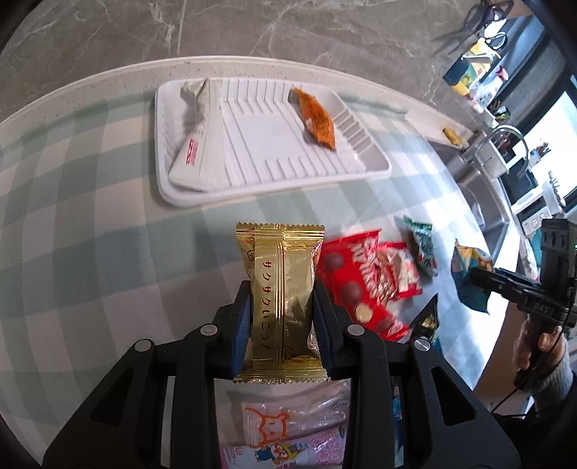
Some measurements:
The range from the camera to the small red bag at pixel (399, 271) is 243 mm.
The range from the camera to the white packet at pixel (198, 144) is 200 mm.
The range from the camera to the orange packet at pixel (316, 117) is 315 mm.
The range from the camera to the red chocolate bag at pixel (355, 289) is 174 mm.
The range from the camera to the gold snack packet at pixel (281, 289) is 103 mm.
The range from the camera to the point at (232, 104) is 301 mm.
